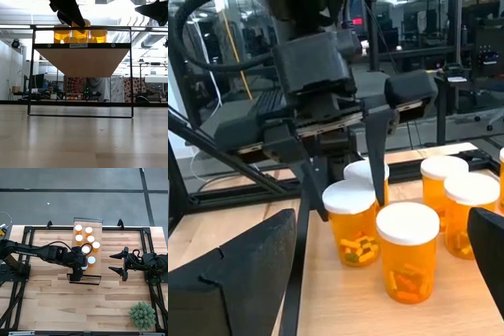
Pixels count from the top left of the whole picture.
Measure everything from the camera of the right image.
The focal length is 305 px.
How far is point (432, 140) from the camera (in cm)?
316.7
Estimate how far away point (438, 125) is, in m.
2.81
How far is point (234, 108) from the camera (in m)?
1.46
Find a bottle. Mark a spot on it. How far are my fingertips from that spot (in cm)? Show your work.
Where the fingertips would meet: at (387, 220), depth ≈ 10.9 cm
Bottle: at (351, 224), depth ≈ 25.6 cm
Ahead = object depth - fingertip depth = 25.6 - 10.9 = 14.7 cm
Right of the fingertips ≈ -1.6 cm
Down from the fingertips ≈ 2.9 cm
Distance = √(ahead² + right² + down²) = √(14.7² + (-1.6)² + 2.9²) = 15.1 cm
